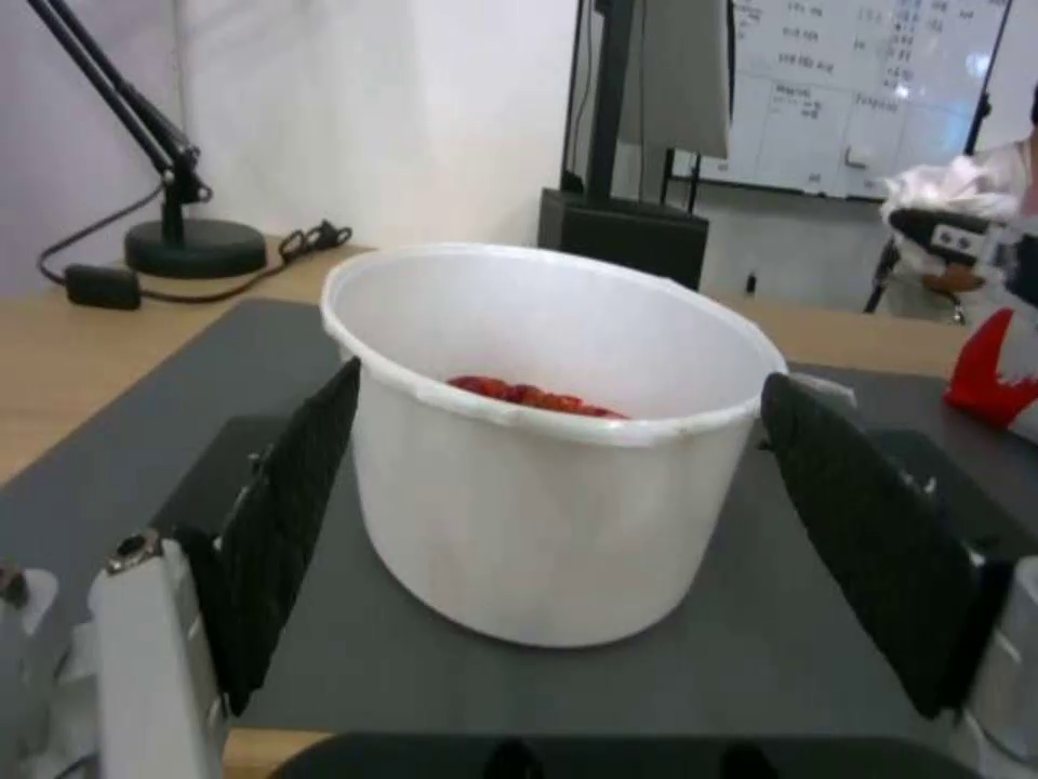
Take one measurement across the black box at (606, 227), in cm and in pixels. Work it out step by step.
Actual size ≈ 21.5 cm
Opposite edges: (540, 209), (703, 254)
Size in the image = √((703 − 540)² + (254 − 209)²) = 169 px
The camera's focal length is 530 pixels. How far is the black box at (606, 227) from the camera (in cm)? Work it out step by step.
Distance = focal length × actual size / size in the image = 530 × 21.5 / 169 = 67.4 cm
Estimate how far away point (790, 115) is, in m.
2.69
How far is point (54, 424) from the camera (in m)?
0.30
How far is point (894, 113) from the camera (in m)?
2.71
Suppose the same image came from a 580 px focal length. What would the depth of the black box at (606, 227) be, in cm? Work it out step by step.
Distance = focal length × actual size / size in the image = 580 × 21.5 / 169 = 73.8 cm
